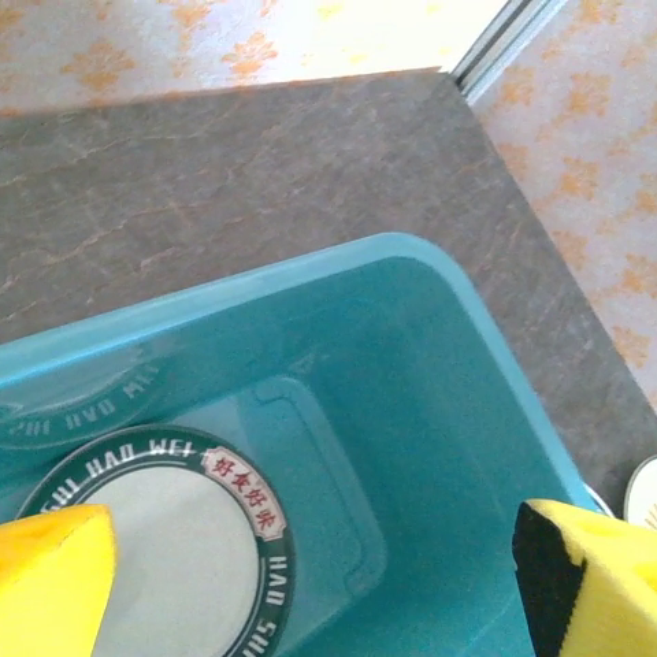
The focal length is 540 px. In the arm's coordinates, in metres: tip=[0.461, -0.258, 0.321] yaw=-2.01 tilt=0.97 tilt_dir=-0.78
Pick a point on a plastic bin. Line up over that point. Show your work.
Plastic bin: at (356, 368)
Where the gripper would land: (110, 565)
Gap right in the picture ~ 0.136 m
Gap up in the picture ~ 0.126 m
Picture right, in the arm's axes = (cos(yaw), sin(yaw)) = (cos(-2.01), sin(-2.01)) = (-0.425, -0.905)
Picture up, in the arm's axes = (-sin(yaw), cos(yaw)) = (0.905, -0.425)
Move = gap right * picture right + gap up * picture up = 0.136 * (-0.425, -0.905) + 0.126 * (0.905, -0.425) = (0.056, -0.177) m
Goal = tip + move = (0.461, -0.258) + (0.056, -0.177) = (0.517, -0.435) m
Length of the move = sqrt(0.056**2 + (-0.177)**2) = 0.186 m
Lined up before the move (within 0.02 m)? 0.186 >= 0.02, so no
